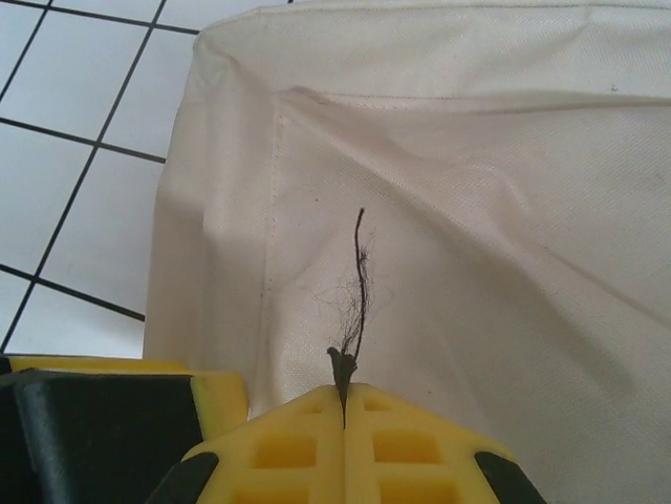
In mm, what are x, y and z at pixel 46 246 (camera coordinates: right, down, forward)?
(-193, -7, 275)

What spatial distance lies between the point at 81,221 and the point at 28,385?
0.225 metres

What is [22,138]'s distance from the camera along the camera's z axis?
0.300 meters

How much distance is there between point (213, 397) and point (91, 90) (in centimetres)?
28.9

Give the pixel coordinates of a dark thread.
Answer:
(363, 276)

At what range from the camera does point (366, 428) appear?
0.231ft

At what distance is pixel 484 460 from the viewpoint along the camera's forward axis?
0.198ft

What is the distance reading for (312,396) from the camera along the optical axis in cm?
8.3

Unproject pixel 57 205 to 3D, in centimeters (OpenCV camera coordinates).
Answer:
(-19.1, -3.5, 28.1)

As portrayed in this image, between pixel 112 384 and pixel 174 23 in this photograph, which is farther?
pixel 174 23

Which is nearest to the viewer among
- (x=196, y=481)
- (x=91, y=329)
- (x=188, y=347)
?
(x=196, y=481)

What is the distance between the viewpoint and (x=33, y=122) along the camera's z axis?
302mm

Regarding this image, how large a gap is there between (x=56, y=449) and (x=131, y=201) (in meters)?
0.221

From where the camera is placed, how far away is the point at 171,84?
0.290m

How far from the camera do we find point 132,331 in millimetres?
250

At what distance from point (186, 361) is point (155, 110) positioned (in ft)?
0.619

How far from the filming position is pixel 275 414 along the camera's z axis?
0.076 metres

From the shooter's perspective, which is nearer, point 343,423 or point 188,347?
point 343,423
